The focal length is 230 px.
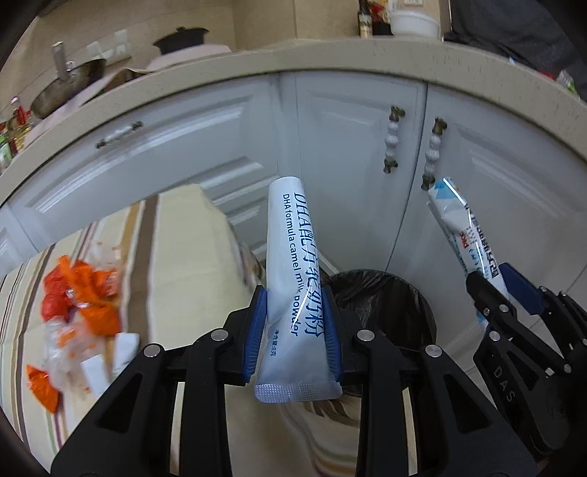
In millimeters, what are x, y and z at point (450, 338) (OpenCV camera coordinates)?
(357, 231, 389)

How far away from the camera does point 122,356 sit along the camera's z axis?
12.5cm

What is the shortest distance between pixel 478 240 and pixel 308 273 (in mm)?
129

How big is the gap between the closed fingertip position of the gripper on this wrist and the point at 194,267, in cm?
12.9

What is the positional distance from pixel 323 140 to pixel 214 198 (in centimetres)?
33.5

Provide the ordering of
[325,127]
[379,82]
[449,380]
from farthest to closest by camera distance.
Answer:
[325,127]
[379,82]
[449,380]

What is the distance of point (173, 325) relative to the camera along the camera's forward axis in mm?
163

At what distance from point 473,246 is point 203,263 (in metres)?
0.24

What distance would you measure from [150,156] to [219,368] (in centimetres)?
53.4

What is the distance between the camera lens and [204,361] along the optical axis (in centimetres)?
6.2

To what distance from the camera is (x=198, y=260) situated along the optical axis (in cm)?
21.9

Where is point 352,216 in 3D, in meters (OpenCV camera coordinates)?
(0.140, -0.050, 0.540)

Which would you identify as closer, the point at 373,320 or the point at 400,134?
the point at 400,134

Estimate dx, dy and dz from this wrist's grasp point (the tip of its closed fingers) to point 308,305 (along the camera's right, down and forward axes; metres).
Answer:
(0.007, -0.003, -0.028)

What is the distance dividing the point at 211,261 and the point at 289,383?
162 mm

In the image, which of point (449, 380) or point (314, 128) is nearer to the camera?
point (449, 380)

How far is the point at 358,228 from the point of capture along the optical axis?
538 millimetres

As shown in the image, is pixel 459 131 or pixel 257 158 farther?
pixel 257 158

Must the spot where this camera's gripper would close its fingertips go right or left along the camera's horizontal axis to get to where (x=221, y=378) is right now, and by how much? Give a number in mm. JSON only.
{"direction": "left", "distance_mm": 23}

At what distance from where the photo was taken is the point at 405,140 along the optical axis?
1.036 feet

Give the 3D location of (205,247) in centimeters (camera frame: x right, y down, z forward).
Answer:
(-9.6, 1.1, 23.3)

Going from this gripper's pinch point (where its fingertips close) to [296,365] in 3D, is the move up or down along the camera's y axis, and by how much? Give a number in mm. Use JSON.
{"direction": "down", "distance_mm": 20}

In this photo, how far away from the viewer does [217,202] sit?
61.8 cm

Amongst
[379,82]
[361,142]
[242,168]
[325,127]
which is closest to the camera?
[379,82]

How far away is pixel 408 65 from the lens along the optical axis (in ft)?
0.71

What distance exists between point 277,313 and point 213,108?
52.9cm

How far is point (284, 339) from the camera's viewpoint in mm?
93
